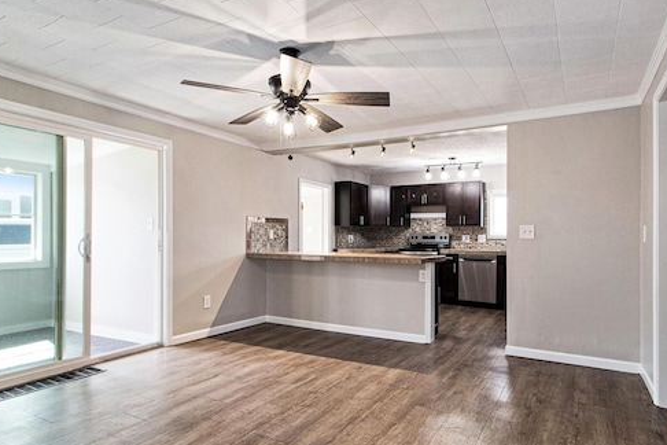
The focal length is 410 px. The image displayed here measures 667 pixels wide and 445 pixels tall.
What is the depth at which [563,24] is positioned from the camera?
90.7 inches

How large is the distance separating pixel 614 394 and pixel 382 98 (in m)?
2.62

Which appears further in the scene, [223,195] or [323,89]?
[223,195]

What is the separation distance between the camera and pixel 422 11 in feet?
7.28

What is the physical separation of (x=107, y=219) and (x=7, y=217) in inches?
57.2

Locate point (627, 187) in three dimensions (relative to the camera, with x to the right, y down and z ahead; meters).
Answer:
(2.44, -0.29, 3.32)

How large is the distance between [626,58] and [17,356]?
4.89m

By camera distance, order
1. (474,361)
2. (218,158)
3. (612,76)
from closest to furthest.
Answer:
(612,76) < (474,361) < (218,158)

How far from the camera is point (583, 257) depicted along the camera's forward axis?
137 inches

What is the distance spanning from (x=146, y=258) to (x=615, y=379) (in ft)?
14.6

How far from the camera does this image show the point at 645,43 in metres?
2.48

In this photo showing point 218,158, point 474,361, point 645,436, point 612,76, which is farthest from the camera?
point 218,158

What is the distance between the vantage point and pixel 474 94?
3.42m

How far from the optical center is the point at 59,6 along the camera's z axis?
230 centimetres

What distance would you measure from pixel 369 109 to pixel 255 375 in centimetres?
254

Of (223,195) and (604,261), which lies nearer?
(604,261)

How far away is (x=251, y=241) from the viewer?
518 cm

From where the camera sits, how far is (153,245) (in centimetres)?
431

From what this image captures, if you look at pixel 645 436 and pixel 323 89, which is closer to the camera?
pixel 645 436

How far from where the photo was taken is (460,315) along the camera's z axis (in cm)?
576

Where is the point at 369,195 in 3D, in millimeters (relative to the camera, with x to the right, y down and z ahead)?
(678, -475, 7532)

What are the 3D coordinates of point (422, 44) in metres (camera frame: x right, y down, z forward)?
(0.55, -1.10, 2.59)

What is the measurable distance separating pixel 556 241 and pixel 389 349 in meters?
1.86
